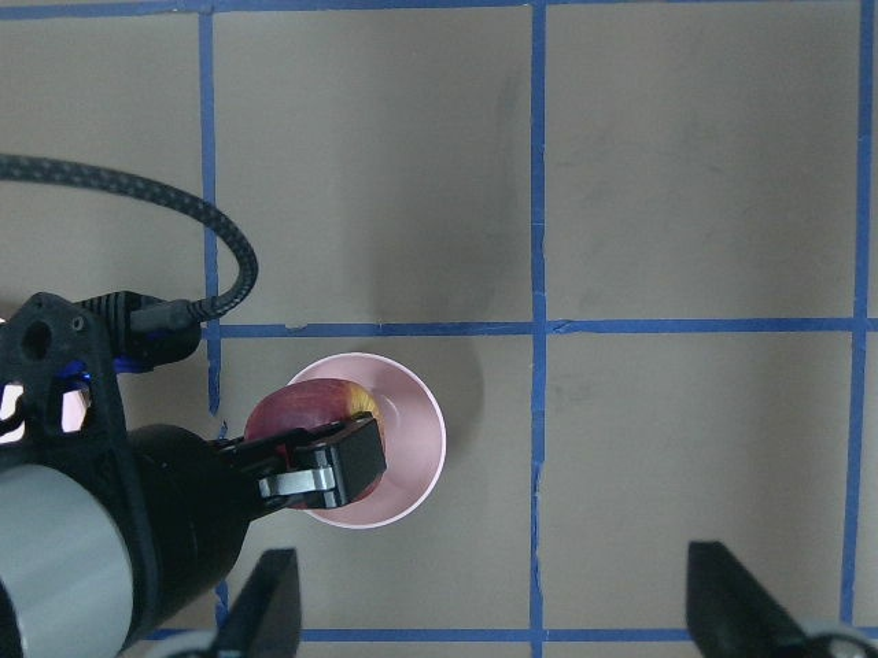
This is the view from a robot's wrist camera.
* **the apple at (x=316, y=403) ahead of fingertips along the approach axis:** 16.3 centimeters.
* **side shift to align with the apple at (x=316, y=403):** Left 7.7 centimeters.
